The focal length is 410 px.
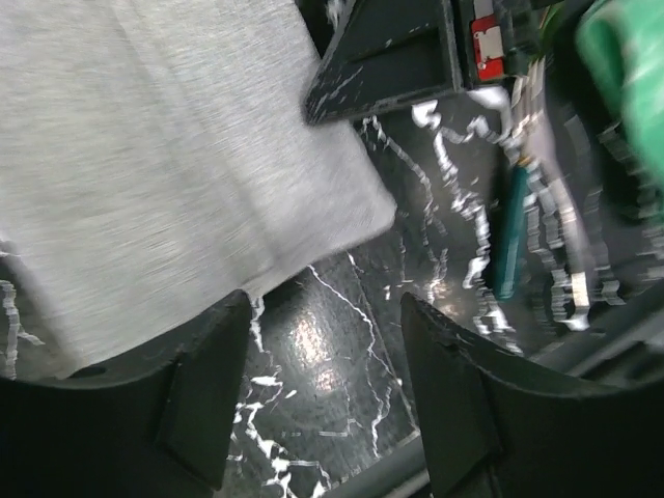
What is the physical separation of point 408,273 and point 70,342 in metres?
0.17

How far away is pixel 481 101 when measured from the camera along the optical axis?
0.800 ft

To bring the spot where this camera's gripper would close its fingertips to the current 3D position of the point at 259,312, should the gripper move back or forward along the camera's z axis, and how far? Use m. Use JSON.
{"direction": "forward", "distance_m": 0.062}

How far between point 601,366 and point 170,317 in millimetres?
294

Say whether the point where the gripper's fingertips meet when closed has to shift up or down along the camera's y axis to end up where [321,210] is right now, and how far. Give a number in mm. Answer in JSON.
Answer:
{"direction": "up", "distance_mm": 42}

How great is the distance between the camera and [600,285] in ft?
0.93

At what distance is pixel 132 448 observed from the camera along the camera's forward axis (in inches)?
2.47

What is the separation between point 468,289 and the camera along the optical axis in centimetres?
25.0

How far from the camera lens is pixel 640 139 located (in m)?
0.26

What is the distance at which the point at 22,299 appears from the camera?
6.96 inches

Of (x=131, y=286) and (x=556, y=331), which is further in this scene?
(x=556, y=331)

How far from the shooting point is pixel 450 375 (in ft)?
0.30

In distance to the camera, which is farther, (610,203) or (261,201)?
(610,203)

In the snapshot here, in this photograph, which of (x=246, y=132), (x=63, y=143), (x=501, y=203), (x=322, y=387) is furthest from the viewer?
(x=501, y=203)

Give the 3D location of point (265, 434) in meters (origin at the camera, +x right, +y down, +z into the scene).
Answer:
(-0.037, 0.098, 0.217)

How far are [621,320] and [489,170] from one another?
0.16 meters

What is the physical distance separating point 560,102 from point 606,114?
0.04 meters

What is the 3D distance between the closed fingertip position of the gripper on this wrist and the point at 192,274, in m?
0.08

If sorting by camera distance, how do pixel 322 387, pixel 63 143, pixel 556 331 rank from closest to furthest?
pixel 63 143 → pixel 322 387 → pixel 556 331

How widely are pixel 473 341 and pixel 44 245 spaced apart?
0.585 ft

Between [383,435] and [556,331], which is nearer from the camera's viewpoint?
[383,435]

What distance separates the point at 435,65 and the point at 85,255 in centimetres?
16.8

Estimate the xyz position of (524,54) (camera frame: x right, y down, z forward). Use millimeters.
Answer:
(66, -69, 139)

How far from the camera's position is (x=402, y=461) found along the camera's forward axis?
0.24 metres

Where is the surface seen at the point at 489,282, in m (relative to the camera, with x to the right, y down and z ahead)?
(0.098, 0.019, 0.254)

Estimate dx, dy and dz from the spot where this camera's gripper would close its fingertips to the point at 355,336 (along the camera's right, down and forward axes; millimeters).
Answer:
(14, 28, 80)

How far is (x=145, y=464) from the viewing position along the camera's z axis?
68 mm
